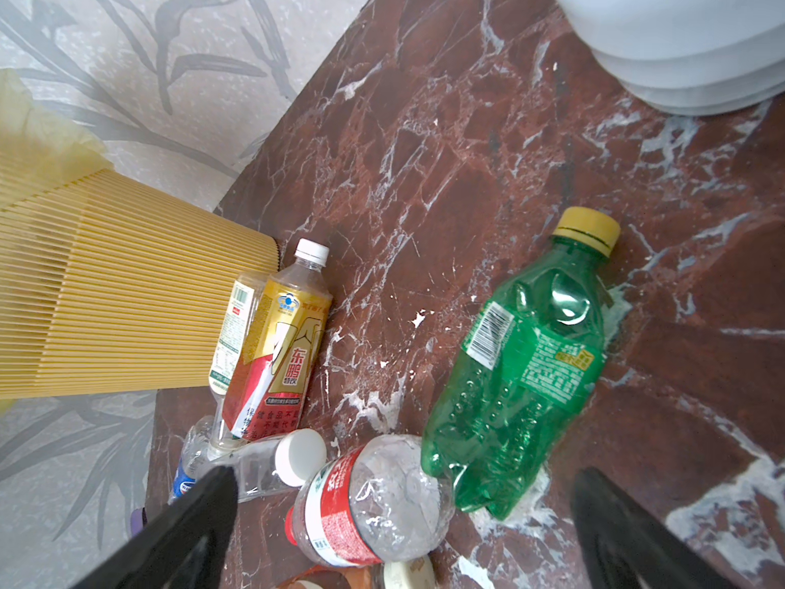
Question: To grab the red-labelled bottle at (362, 506) from the side while staying clear of the green bottle at (515, 369), approach from its left or right side, camera's view?
Answer: left

Question: Is pulling the red-labelled bottle at (362, 506) to the right in the photo a way to move it away from the green bottle at (515, 369)?
Answer: no

